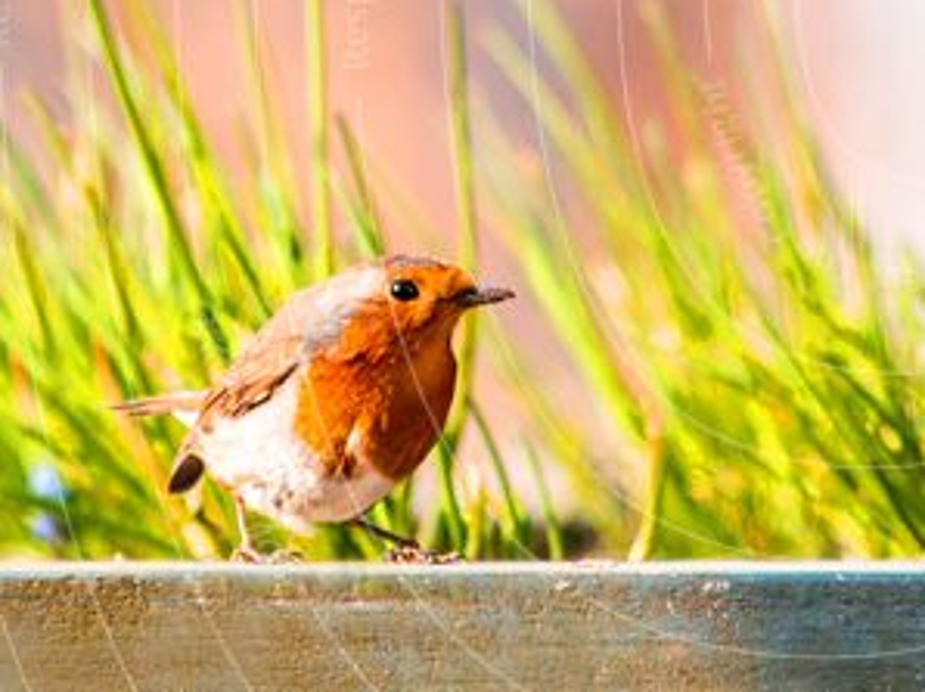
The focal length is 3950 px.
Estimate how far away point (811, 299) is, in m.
1.35
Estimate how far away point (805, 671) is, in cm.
106.7
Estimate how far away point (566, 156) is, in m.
1.48
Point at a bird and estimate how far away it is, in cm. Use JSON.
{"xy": [330, 398], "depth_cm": 107.1}
